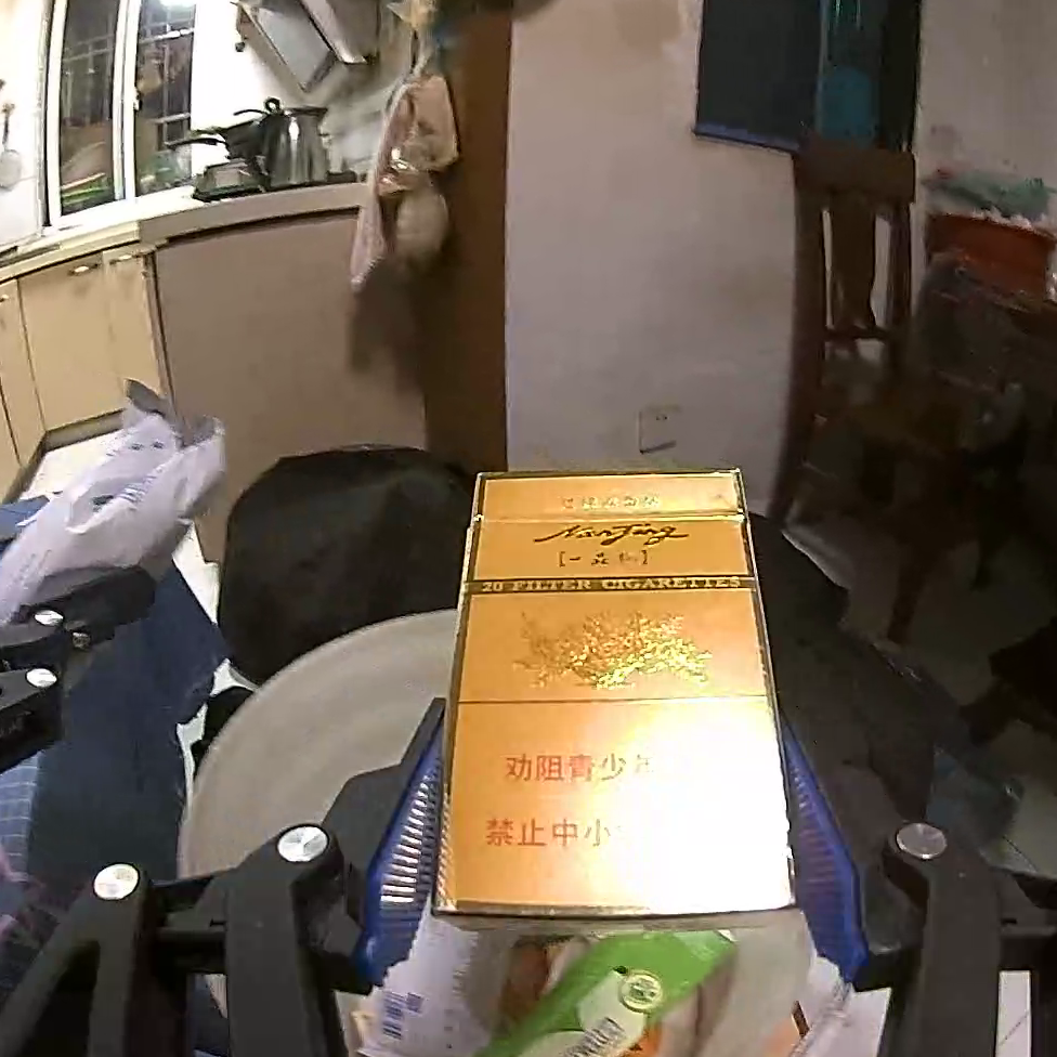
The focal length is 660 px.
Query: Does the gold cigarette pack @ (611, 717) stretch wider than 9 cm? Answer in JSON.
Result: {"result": false}
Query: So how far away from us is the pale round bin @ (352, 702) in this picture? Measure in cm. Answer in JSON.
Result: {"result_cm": 30.4}
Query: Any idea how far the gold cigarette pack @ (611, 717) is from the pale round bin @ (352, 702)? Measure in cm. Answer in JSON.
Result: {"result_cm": 24.4}
